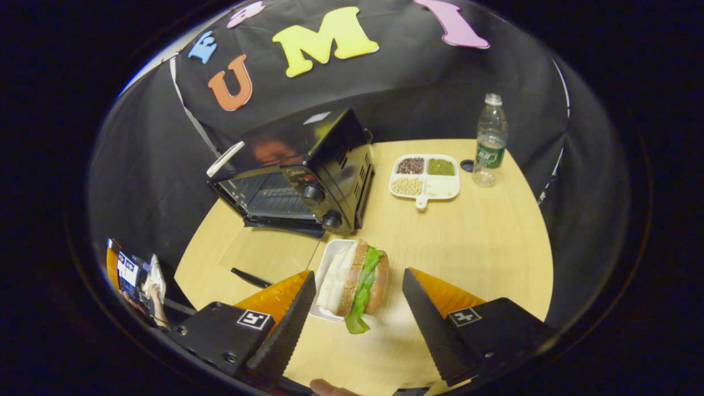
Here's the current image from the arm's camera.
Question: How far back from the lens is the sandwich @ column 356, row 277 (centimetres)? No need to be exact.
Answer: 17 cm or so.

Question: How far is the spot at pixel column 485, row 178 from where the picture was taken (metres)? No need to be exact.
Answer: About 0.29 m from the camera.

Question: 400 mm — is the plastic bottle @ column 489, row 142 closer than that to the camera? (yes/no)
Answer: yes

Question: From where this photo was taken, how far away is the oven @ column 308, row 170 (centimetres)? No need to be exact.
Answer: 23 cm from the camera.

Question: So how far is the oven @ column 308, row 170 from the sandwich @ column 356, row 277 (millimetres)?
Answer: Looks like 157 mm.

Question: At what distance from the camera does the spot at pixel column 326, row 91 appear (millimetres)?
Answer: 547 mm, roughly.

